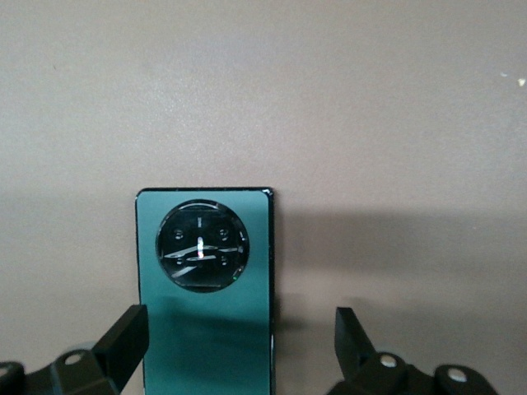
| the dark-green phone at (206,288) sideways correction | 0.02 meters to the left. |
